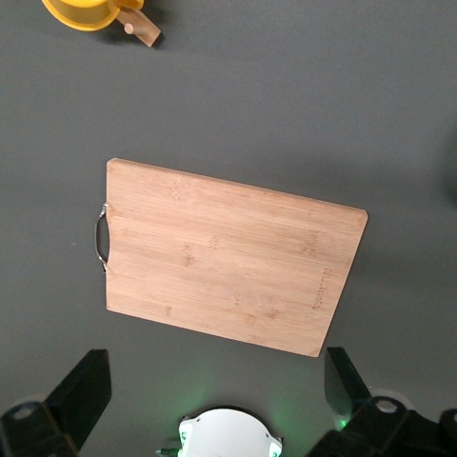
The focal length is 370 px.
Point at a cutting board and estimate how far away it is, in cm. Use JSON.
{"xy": [218, 257], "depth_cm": 49.9}
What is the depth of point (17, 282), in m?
0.583
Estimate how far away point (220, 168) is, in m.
0.461
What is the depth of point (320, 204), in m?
0.451
